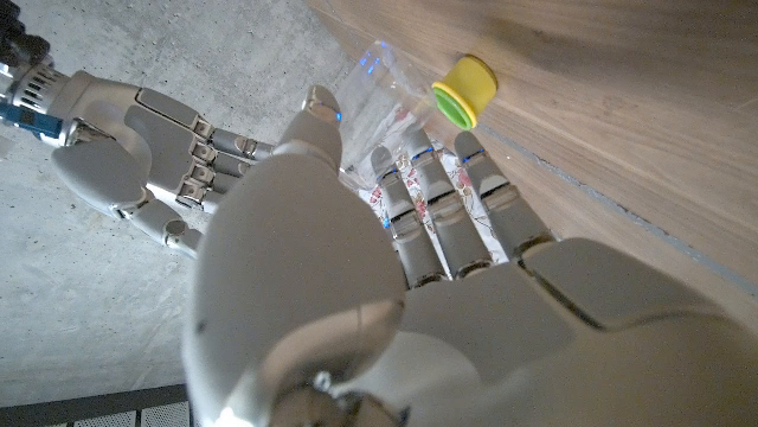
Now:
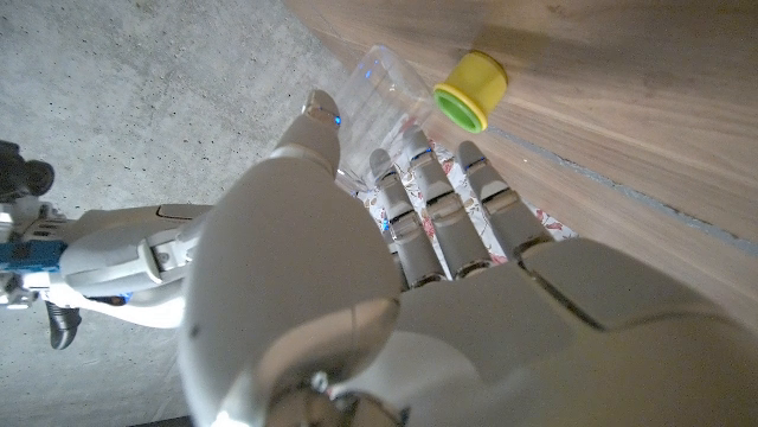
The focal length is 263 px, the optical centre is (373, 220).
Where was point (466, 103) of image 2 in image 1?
[459, 102]
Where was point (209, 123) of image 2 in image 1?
[201, 95]
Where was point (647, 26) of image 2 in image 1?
[605, 59]
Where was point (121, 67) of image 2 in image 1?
[111, 27]
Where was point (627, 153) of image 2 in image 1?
[590, 158]
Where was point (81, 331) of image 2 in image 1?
[60, 298]
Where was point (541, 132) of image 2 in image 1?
[523, 133]
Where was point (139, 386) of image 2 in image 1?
[119, 355]
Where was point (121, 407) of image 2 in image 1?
[99, 375]
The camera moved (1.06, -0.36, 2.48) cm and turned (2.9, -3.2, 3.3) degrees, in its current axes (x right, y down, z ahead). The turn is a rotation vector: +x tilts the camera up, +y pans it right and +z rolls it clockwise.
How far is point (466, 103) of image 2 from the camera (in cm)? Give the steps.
In image 1: (459, 102)
Lens distortion: small, but non-square pixels can throw off triangulation
Depth by eye: about 20.3 cm
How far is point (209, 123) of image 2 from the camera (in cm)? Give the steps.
In image 1: (201, 95)
Lens distortion: small, but non-square pixels can throw off triangulation
Depth by eye: about 66.3 cm
